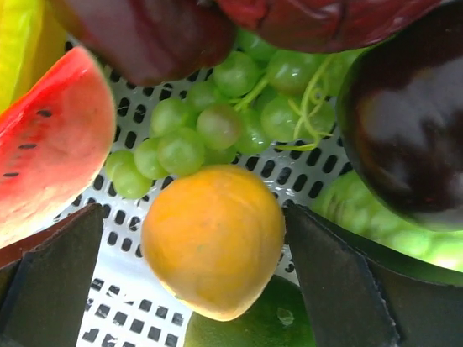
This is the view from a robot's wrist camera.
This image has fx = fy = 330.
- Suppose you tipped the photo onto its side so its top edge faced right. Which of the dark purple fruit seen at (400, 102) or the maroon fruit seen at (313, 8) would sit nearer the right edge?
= the maroon fruit
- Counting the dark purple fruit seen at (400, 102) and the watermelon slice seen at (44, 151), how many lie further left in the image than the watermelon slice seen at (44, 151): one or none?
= none
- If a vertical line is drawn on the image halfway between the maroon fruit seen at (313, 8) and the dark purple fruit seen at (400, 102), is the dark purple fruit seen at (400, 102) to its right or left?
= right
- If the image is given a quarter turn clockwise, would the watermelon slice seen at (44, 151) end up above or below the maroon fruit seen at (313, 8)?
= above
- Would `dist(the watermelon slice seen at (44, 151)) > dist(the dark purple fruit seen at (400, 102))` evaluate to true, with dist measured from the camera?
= yes
